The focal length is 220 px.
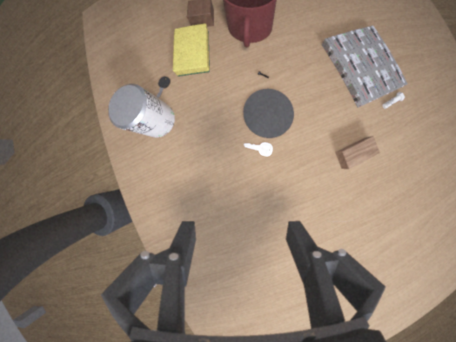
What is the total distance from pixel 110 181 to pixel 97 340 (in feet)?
5.580

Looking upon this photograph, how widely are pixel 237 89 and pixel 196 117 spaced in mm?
89

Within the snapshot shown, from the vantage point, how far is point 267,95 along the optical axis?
1.192 feet

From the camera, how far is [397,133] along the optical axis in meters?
0.343

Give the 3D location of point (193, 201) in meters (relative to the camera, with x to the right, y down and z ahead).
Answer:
(-0.062, 0.055, 0.388)

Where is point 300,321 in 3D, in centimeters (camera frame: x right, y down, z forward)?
(15.7, 32.8, 37.7)

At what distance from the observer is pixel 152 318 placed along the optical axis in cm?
132.6

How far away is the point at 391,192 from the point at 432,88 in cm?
28.6

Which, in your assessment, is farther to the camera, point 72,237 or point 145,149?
point 145,149

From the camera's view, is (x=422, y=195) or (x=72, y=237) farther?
(x=422, y=195)

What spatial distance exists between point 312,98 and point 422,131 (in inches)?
10.85

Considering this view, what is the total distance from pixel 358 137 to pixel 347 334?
0.383m

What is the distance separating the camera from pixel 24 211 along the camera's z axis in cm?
143.7

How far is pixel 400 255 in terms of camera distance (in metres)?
0.349

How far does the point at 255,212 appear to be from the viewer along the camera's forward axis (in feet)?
1.239

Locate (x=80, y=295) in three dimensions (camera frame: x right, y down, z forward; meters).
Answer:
(-1.319, 1.096, 1.399)

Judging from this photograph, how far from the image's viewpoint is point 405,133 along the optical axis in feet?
1.116

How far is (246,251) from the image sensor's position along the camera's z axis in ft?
1.254

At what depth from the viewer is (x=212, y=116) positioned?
1.242ft

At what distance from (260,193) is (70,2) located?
259.3cm
